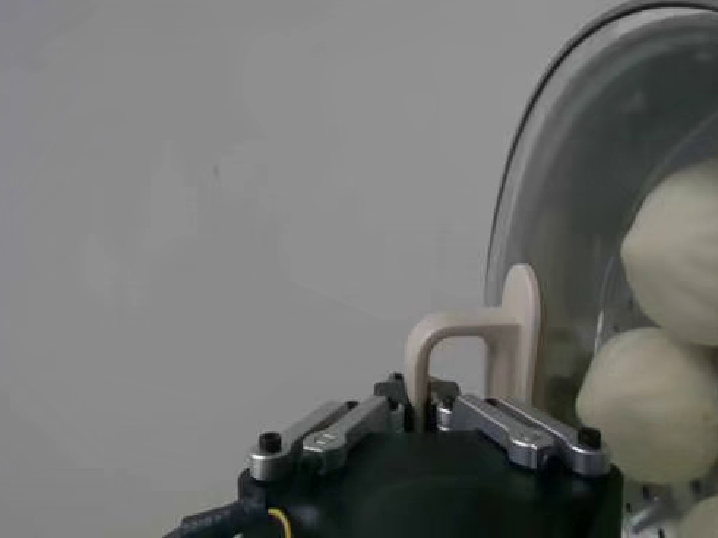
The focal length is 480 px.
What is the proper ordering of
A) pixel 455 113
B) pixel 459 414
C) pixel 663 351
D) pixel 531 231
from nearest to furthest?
pixel 459 414 → pixel 663 351 → pixel 531 231 → pixel 455 113

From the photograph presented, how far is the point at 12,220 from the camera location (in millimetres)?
479

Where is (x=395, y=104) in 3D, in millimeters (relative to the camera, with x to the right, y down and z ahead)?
(35, -157, 458)

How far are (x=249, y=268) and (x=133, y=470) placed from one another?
0.233 metres

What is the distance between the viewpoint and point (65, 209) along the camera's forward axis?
0.476 m

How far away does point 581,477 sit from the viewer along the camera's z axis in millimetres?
146

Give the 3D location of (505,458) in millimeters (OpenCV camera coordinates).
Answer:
(49, 63, 157)

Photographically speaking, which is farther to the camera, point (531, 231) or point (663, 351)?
point (531, 231)

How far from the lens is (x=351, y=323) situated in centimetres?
47.4

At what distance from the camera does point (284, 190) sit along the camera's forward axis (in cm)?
46.7

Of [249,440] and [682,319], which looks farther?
[249,440]

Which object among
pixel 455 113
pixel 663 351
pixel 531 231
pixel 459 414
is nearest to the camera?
pixel 459 414

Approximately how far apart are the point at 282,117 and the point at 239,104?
0.141 ft

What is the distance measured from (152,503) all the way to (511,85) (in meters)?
0.542

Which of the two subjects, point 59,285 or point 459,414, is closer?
point 459,414

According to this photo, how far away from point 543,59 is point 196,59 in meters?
0.329

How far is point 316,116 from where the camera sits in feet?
1.514

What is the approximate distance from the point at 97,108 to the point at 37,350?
240mm

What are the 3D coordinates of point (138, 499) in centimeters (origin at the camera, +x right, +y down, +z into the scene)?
(-22.0, 23.0, 48.9)

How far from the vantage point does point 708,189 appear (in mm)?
174

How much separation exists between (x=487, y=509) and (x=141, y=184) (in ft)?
1.455

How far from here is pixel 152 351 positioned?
1.575 ft

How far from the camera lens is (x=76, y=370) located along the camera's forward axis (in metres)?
0.483
